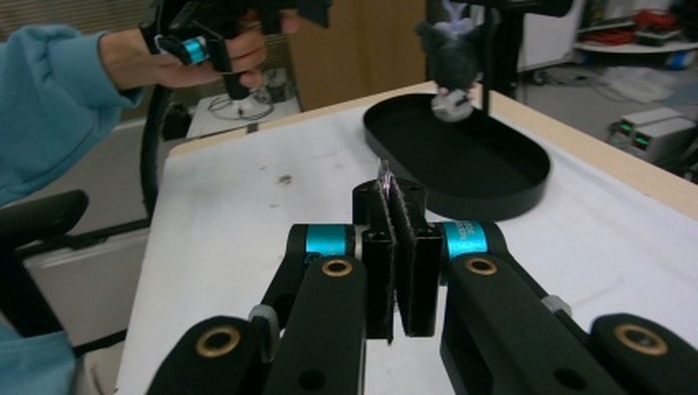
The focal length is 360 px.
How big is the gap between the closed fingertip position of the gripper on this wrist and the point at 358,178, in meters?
0.341

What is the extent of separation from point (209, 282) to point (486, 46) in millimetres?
393

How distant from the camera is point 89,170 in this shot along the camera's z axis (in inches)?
83.55

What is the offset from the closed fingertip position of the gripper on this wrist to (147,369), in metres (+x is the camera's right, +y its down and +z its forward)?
(-0.165, 0.127, 0.162)

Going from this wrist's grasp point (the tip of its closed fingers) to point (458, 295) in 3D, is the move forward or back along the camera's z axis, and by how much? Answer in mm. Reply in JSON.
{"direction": "back", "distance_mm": 46}

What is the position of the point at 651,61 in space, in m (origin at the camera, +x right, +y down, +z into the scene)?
(1.960, -0.877, 2.310)

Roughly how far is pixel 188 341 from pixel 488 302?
47mm

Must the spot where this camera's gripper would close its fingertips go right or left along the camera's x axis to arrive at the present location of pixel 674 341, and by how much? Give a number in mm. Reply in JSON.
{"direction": "right", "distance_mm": 37}

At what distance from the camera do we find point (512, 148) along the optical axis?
0.443 meters

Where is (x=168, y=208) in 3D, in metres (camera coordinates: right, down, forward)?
(-0.230, 0.015, 0.455)

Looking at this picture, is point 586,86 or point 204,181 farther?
point 586,86

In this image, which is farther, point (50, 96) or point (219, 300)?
point (50, 96)

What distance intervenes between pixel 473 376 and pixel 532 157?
0.400 meters

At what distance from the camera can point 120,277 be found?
51.77 inches

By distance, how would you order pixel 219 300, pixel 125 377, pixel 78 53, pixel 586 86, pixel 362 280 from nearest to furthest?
pixel 362 280 → pixel 125 377 → pixel 219 300 → pixel 78 53 → pixel 586 86

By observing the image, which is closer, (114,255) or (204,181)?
(204,181)

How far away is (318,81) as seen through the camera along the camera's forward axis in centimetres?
202.0

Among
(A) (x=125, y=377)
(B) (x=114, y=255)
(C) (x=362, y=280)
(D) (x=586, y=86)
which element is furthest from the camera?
(D) (x=586, y=86)

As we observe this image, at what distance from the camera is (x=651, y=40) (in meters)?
2.164

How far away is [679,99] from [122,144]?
3297mm

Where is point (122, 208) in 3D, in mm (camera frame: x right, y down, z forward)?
(-1090, 56, 1711)

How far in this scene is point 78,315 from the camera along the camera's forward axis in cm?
119.1

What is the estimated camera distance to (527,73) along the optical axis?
2324mm

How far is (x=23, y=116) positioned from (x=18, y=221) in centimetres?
21.1

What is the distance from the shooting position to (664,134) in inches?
52.84

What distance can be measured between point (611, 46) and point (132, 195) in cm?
293.0

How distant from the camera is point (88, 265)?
139.2 cm
